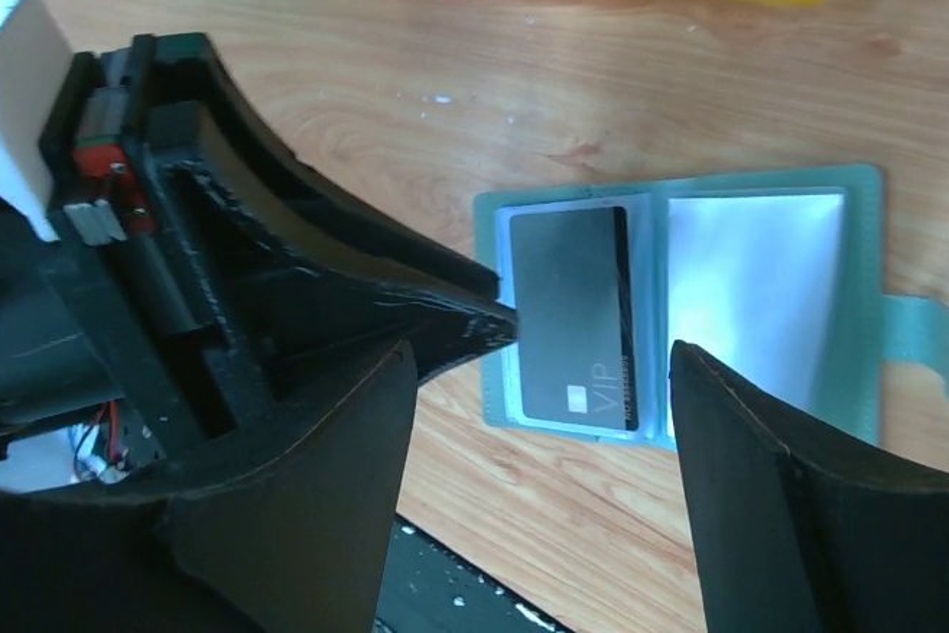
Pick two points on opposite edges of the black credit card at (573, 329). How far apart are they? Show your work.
Physical size ≈ 8.6 cm
Edges: (567, 209), (578, 423)
Apparent size = √((578 − 567)² + (423 − 209)²) = 214 px
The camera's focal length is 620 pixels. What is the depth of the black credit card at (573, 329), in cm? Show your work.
Distance from the camera = focal length × physical size ÷ apparent size = 620 × 8.6 ÷ 214 = 24.9 cm
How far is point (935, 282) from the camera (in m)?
0.192
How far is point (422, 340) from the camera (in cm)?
18.2
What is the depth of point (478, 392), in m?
0.290
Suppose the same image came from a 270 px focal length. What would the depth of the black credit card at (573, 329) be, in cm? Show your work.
Distance from the camera = focal length × physical size ÷ apparent size = 270 × 8.6 ÷ 214 = 10.9 cm
